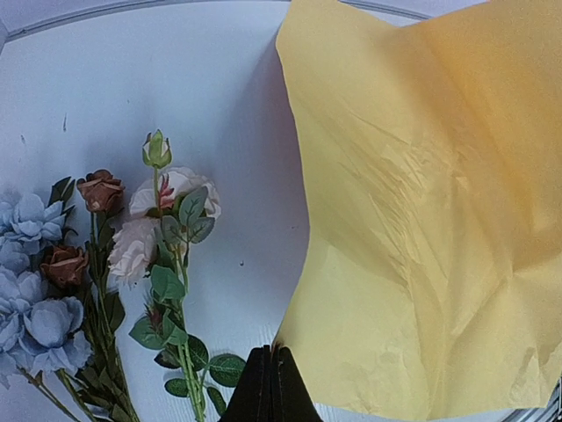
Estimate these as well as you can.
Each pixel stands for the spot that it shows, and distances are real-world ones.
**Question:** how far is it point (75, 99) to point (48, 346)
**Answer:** about 27.4 cm

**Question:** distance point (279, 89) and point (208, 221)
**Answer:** about 18.5 cm

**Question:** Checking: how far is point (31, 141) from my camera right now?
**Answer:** about 26.8 cm

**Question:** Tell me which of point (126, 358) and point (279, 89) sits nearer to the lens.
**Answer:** point (126, 358)

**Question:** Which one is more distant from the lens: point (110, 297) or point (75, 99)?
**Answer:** point (75, 99)

